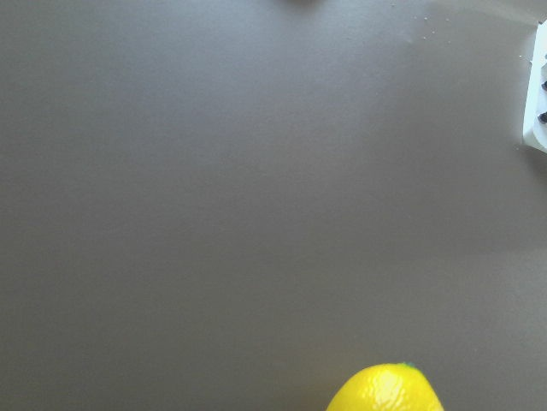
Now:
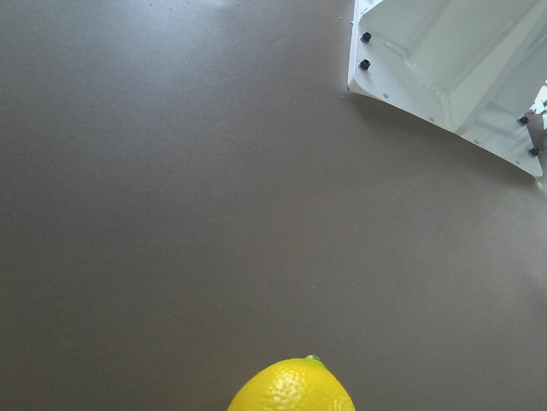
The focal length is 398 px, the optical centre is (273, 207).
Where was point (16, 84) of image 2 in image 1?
[243, 114]
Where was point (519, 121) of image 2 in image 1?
out of view
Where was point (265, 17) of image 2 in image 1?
[447, 54]
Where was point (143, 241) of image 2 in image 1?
[336, 276]
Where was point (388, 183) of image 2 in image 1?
out of view
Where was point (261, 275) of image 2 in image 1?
[432, 326]
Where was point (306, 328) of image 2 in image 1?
[467, 386]
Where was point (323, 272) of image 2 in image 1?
[486, 334]
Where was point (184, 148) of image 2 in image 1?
[371, 190]
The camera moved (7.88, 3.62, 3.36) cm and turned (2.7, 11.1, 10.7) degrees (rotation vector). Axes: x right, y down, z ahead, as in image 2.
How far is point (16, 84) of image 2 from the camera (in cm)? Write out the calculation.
In image 1: (243, 114)
Lens distortion: small
Corrected for the turn = (243, 114) rotated by (-2.7, -11.1, -10.7) degrees = (149, 145)
Disparity in x = 149 - 16 = 133 px
Pixels from centre = 149 - 273 = -124 px
Depth = (focal length * move right - pixels from centre * move ahead) / disparity = (398 * 7.88 - (-124) * 3.36) / 133 = (3136.24 - (-416.64)) / 133 = 3552.88 / 133 = 26.7 cm
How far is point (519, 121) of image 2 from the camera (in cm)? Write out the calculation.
In image 1: out of view, so can't triangulate
Depth ≈ 50.8 cm
